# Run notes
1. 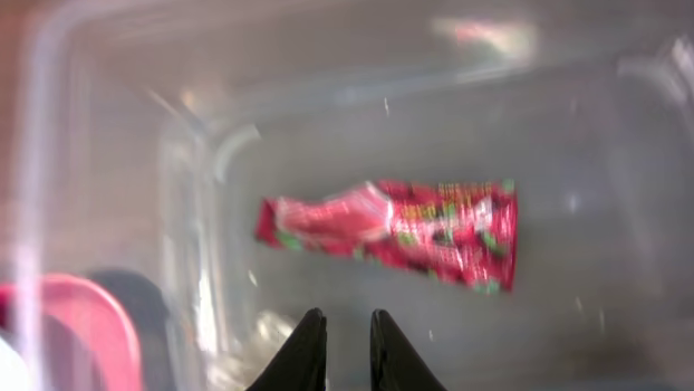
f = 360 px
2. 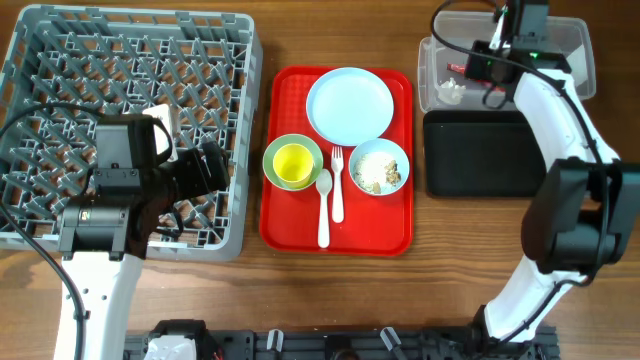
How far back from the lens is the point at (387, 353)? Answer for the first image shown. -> about 6.8 centimetres
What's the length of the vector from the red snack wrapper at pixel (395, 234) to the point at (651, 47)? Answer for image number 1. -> about 18.1 centimetres
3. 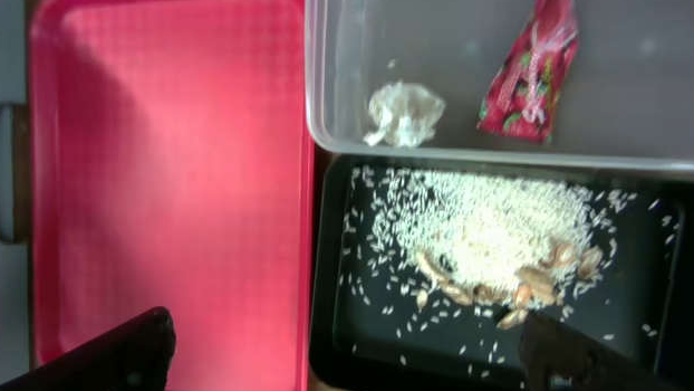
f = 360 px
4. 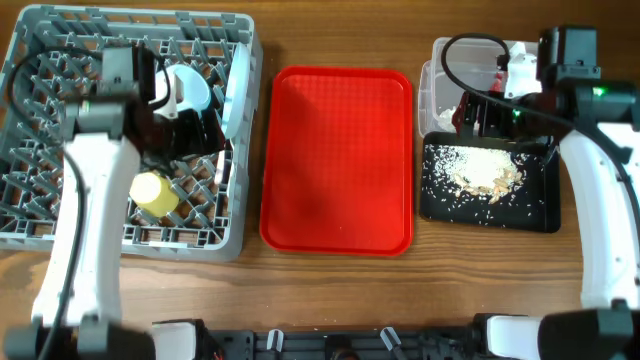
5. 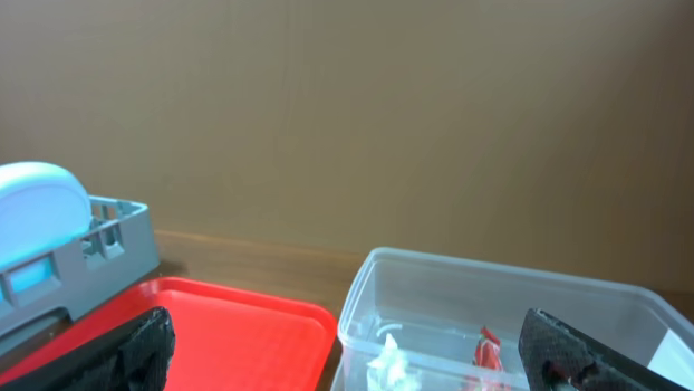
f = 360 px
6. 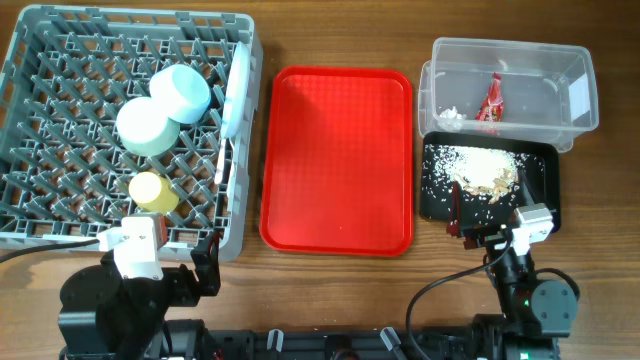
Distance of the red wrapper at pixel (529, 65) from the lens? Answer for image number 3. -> about 26.3 centimetres
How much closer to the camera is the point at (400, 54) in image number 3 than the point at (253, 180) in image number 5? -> 37.0 centimetres
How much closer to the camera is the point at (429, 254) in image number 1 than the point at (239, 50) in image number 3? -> 13.9 centimetres
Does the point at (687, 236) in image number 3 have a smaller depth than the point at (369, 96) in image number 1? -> no
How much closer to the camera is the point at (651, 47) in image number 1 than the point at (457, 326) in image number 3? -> 9.3 centimetres
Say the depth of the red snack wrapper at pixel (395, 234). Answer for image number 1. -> about 18.6 centimetres
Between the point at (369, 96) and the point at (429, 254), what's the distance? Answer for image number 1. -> about 9.6 centimetres
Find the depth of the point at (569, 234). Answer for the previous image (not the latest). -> about 59.4 centimetres
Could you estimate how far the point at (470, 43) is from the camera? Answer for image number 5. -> about 53.3 centimetres
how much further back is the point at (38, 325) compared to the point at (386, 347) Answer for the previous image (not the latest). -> about 12.1 centimetres
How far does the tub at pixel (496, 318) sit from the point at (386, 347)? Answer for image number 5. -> about 21.4 centimetres
